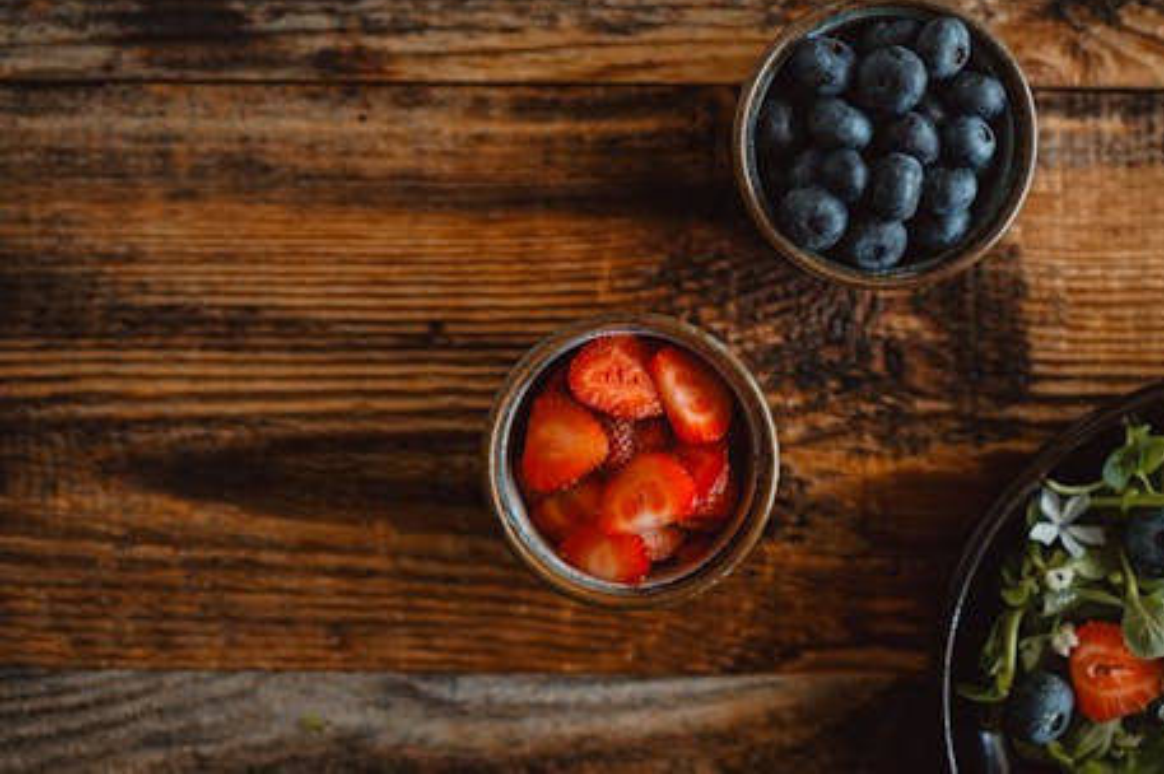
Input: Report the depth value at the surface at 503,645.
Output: The camera is 0.563 m from the surface at 503,645.
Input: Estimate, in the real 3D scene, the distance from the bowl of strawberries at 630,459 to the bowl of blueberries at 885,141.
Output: roughly 0.105 m
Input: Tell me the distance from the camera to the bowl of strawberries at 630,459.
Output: Roughly 0.523 m from the viewpoint.
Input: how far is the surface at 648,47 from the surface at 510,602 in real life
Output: It comes to 0.160 m.
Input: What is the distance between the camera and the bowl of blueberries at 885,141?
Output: Depth: 0.516 m.
